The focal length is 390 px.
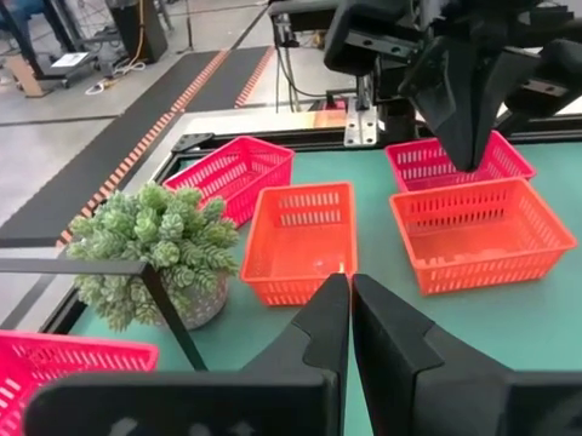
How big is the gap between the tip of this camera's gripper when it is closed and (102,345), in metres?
0.248

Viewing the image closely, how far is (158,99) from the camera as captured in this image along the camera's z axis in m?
3.086

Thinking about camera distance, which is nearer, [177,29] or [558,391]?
[558,391]

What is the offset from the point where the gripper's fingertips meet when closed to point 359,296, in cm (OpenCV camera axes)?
(-0.1, -0.2, -2.0)

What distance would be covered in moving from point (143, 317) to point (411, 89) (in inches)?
11.00

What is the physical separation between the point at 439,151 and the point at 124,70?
386.9 cm

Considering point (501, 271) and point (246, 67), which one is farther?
point (246, 67)

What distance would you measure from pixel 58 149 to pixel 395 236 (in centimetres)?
283.6

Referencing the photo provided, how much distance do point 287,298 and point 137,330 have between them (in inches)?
6.36

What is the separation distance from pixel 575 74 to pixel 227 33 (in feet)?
13.958

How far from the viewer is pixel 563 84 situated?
26.4cm

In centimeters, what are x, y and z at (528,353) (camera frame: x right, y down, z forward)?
(20.7, 11.8, 32.8)

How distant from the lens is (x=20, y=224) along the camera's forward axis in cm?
209.8

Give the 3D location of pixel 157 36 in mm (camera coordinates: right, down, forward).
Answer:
(-1267, -1721, 3802)

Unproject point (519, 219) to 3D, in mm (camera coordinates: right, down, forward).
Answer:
(255, 2, 422)

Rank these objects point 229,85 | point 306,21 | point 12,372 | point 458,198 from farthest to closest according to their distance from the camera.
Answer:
point 229,85, point 306,21, point 458,198, point 12,372

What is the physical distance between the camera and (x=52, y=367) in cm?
32.5

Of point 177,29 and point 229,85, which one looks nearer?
point 229,85

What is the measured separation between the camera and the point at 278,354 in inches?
2.47

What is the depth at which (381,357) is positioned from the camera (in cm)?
7.3

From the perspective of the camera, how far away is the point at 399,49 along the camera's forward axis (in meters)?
0.257

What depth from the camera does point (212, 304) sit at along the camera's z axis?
0.391 metres

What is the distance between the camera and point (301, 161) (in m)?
0.613

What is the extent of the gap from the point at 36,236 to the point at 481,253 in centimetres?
215.5

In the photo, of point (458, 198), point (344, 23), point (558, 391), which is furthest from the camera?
point (458, 198)

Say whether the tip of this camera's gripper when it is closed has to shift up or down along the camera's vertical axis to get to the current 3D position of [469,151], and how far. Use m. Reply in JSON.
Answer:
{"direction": "up", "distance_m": 0.061}

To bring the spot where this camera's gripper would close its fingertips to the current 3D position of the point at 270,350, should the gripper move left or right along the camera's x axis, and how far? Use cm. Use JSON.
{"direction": "left", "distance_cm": 2.0}
